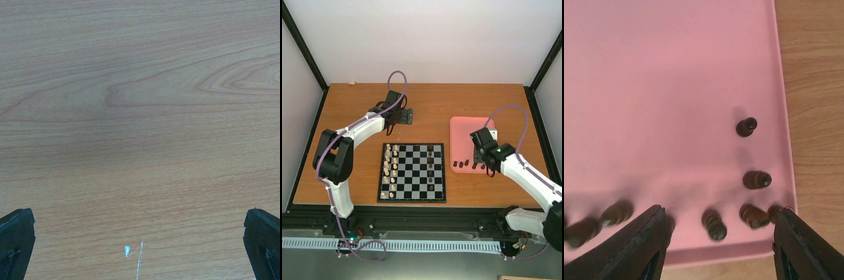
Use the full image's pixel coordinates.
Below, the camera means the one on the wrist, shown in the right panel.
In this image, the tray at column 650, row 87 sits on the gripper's left.
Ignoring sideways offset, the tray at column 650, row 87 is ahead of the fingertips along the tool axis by 14 centimetres.
